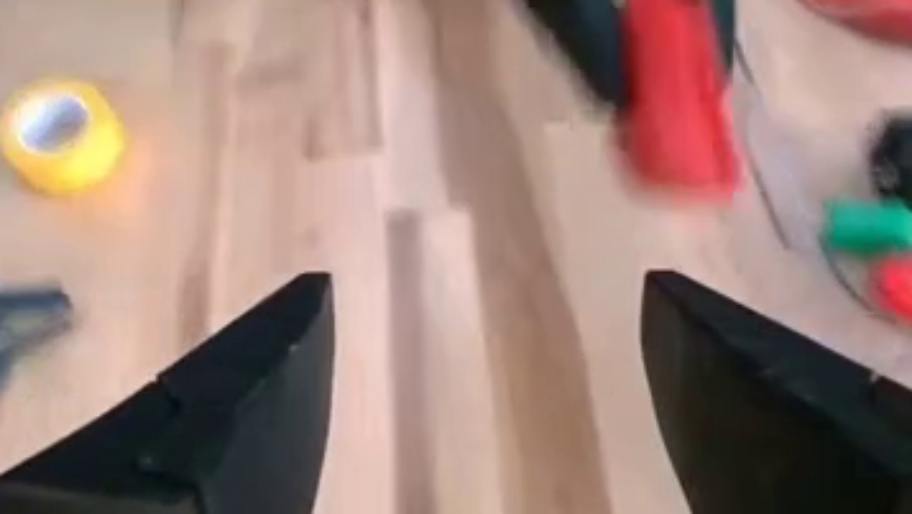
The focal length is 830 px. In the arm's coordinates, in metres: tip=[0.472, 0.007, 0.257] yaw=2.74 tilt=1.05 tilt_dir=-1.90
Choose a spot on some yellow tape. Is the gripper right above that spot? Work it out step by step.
Yellow tape: pixel (57, 126)
Where the gripper would land: below the picture
Offset right in the picture ≈ -0.247 m
Offset up in the picture ≈ 0.258 m
Picture right, in the arm's axes = (cos(yaw), sin(yaw)) = (cos(2.74), sin(2.74)) = (-0.920, 0.391)
Picture up, in the arm's axes = (-sin(yaw), cos(yaw)) = (-0.391, -0.920)
Move = offset right × picture right + offset up × picture up = -0.247 × (-0.920, 0.391) + 0.258 × (-0.391, -0.920) = (0.126, -0.334) m
Target = tip + move = (0.472, 0.007) + (0.126, -0.334) = (0.598, -0.327) m
Distance to move = √(0.126² + (-0.334)²) = 0.357 m
Lined up (within 0.02 m)? 0.357 ≥ 0.02, so no
